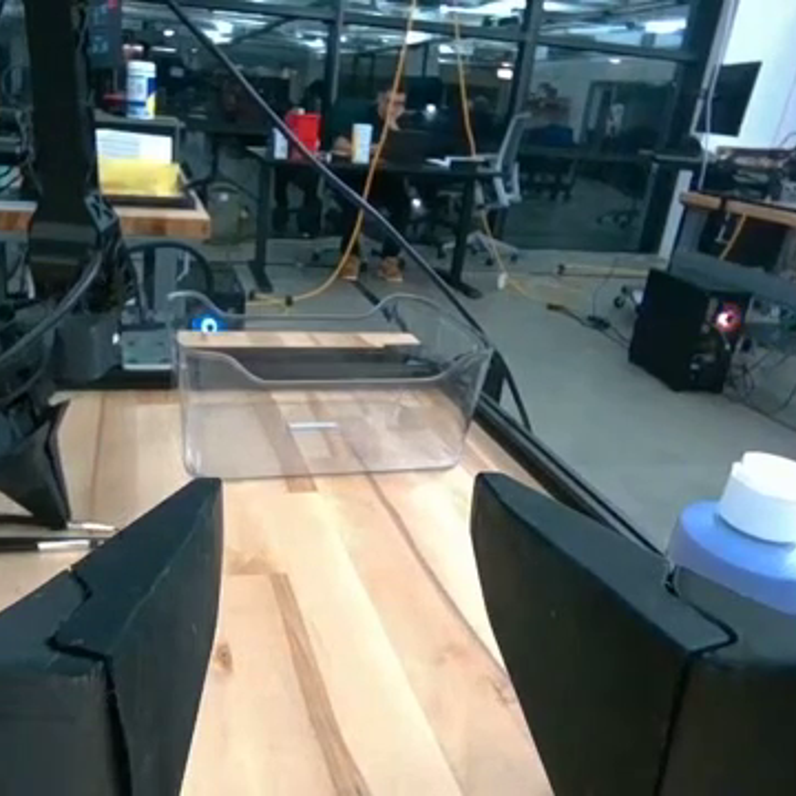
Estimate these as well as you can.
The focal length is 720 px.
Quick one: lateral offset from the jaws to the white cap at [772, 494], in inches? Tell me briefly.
About 6.0in to the right.
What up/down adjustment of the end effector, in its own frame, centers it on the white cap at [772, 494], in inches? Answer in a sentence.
It's 2.4in down.
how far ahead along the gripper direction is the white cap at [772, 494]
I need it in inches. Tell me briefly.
Estimated 4.7in.
